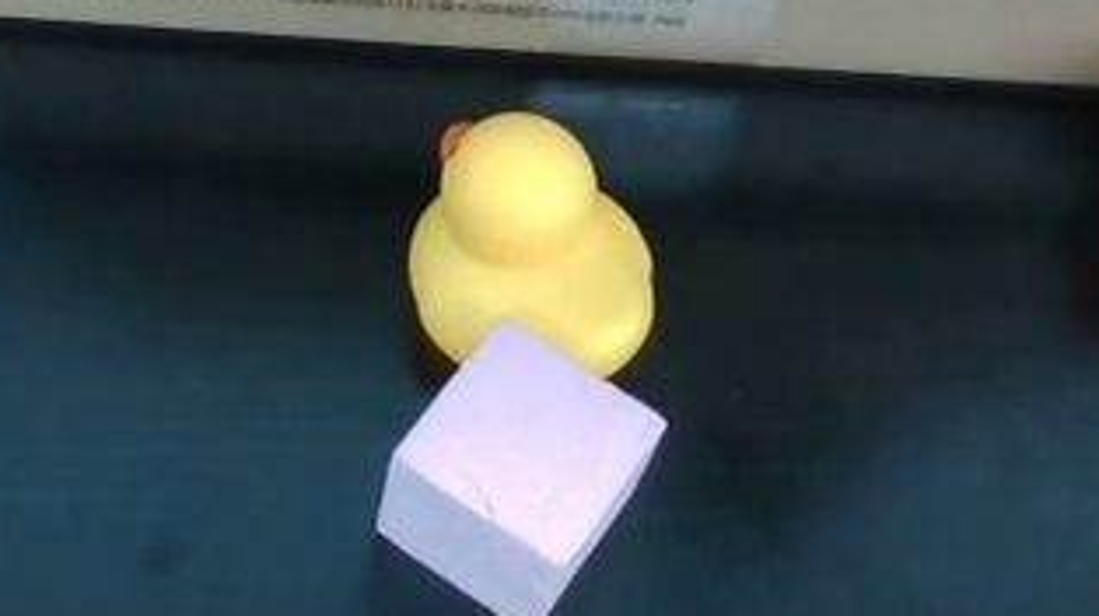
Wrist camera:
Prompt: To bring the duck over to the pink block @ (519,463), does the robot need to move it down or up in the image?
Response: Down

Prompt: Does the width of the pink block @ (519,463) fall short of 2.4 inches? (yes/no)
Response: Yes

